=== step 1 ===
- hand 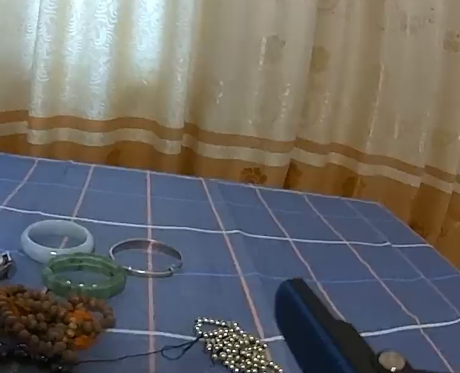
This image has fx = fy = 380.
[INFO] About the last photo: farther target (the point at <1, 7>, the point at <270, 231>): the point at <1, 7>
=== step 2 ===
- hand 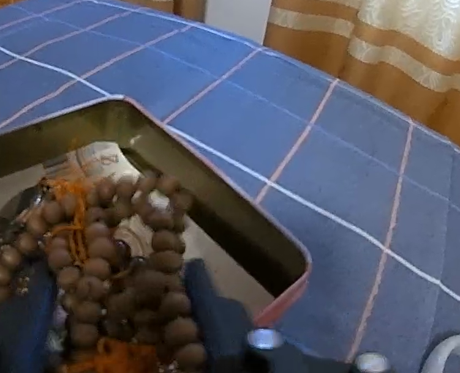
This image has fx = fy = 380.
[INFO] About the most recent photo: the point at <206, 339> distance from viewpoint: 82 mm
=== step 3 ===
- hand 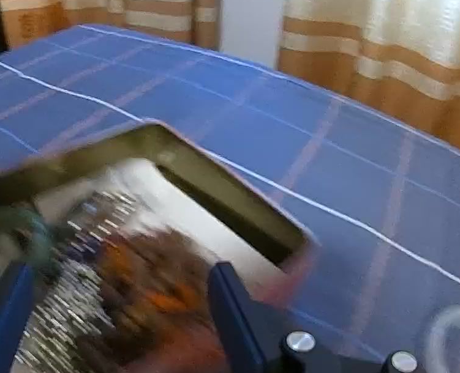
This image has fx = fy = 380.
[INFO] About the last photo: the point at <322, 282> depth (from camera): 223 mm
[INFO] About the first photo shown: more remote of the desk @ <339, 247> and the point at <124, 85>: the point at <124, 85>
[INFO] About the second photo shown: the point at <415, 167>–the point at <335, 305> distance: 173 mm
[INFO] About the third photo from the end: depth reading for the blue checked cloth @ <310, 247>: 467 mm
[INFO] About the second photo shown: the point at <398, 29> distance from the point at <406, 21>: 20 mm
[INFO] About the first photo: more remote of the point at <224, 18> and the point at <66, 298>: the point at <224, 18>
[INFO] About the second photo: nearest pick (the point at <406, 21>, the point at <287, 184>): the point at <287, 184>
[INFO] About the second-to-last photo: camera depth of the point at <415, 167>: 302 mm
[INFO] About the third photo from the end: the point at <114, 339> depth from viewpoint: 241 mm
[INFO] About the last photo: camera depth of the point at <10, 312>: 78 mm
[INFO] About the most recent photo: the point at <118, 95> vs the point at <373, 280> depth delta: 132 mm
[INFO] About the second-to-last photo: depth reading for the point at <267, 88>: 337 mm
